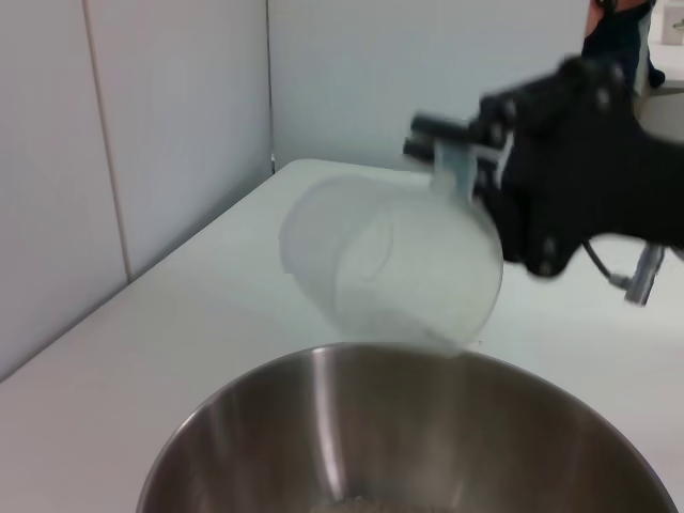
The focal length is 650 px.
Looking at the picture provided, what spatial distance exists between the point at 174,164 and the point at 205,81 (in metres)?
0.108

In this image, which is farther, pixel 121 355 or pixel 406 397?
pixel 121 355

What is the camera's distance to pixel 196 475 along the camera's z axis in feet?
0.998

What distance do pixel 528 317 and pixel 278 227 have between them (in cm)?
28.5

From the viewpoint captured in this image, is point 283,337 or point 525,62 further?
point 525,62

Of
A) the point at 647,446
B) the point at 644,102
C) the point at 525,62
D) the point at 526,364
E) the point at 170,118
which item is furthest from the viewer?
the point at 644,102

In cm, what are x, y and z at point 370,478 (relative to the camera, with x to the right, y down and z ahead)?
(2.0, 12.4, 37.0)

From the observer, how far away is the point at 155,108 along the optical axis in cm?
61.7

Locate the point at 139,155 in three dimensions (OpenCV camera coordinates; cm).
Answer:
(-17.9, -9.5, 60.1)

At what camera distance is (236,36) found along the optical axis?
0.774 m

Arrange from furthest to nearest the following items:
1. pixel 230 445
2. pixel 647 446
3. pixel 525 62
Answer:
pixel 525 62
pixel 647 446
pixel 230 445

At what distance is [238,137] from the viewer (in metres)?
0.822

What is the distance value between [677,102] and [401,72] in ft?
3.174

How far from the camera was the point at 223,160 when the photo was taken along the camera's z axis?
30.96 inches

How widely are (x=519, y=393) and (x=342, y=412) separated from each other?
9.7 centimetres

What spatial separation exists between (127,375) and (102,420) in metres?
0.047

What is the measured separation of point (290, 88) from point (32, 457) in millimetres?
619

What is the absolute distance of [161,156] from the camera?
0.640 meters

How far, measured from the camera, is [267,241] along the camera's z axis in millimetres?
674

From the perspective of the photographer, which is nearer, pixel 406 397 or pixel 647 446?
pixel 406 397

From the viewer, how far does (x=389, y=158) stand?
2.933 feet

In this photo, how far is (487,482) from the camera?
35.2 cm

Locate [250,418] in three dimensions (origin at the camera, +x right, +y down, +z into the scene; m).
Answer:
(-0.044, 0.082, 0.338)
